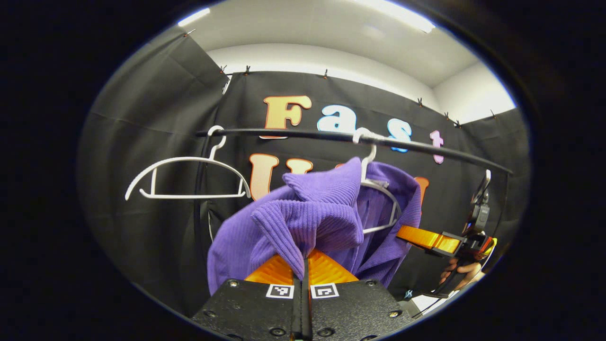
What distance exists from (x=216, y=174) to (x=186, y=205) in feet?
0.845

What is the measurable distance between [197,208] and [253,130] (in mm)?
244

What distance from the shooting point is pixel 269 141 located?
73.8 centimetres

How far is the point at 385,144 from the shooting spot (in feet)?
0.708

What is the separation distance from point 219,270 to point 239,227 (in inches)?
2.44

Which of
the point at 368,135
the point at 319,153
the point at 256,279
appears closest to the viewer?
the point at 256,279

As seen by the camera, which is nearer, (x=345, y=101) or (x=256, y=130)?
(x=256, y=130)

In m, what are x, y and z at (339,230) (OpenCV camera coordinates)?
(0.031, 0.056, 0.117)

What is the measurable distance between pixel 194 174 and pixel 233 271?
2.314ft

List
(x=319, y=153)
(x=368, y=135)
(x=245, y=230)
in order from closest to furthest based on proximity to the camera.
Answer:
1. (x=245, y=230)
2. (x=368, y=135)
3. (x=319, y=153)

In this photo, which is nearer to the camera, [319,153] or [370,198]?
[370,198]

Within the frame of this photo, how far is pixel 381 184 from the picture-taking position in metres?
0.233

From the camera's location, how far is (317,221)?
10.1cm

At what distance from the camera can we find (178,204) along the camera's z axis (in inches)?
19.63

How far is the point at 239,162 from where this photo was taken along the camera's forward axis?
2.436 ft

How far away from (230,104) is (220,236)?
0.914 m

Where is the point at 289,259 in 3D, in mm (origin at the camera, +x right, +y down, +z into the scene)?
(-9, 67, 87)

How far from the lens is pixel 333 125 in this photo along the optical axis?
756mm

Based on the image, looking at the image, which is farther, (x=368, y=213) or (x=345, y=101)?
(x=345, y=101)

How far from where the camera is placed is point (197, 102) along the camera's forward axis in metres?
0.578

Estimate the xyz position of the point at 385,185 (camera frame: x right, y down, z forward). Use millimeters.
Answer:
(142, 25, 233)

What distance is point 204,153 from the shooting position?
1.001 feet

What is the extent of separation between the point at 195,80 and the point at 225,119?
350 millimetres
